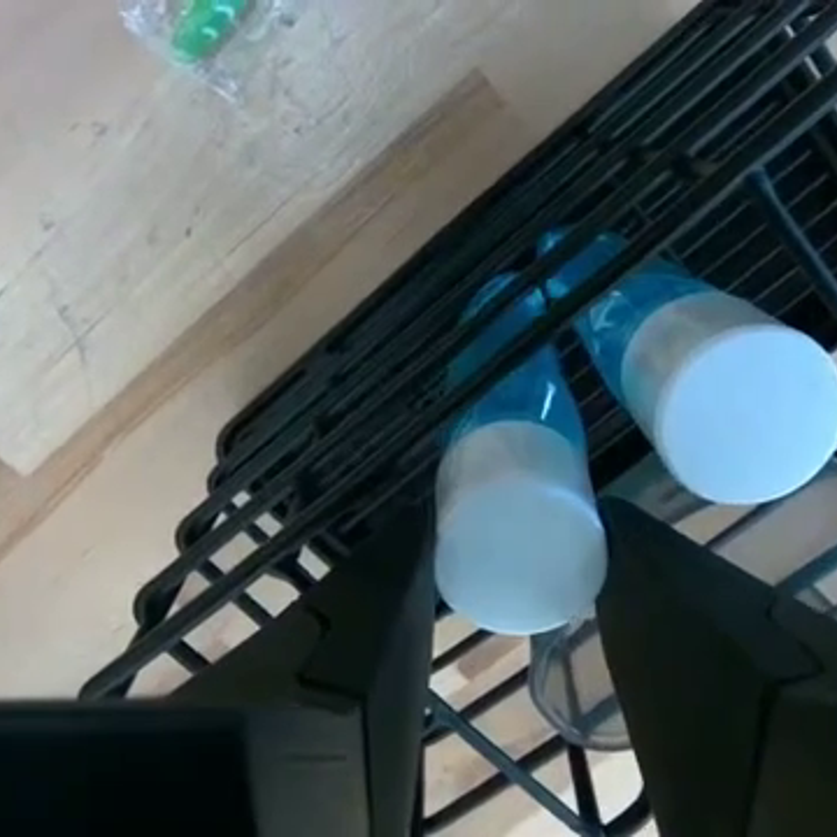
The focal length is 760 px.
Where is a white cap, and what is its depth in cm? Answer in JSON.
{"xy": [521, 547], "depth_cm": 9.0}
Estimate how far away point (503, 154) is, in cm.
17.4
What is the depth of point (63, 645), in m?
0.22
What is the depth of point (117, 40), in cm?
16.1
